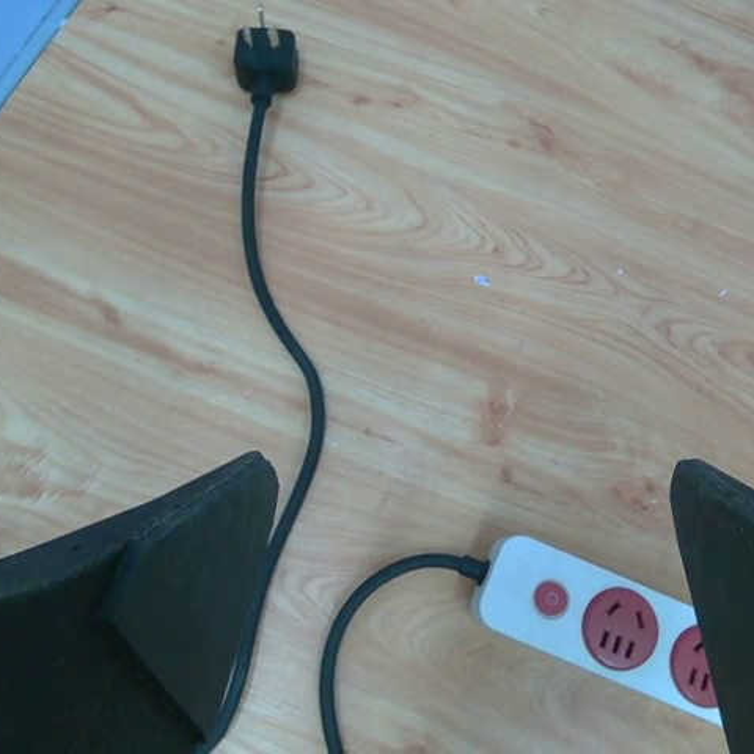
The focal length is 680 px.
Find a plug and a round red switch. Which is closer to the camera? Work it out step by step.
Plug: at (264, 55), depth: about 38.3 cm
Round red switch: at (552, 596), depth: about 31.5 cm
Comparison: 31.5 < 38.3
Closer to the camera: round red switch
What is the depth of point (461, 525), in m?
0.348
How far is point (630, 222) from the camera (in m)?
0.413
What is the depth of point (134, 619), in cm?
8.8
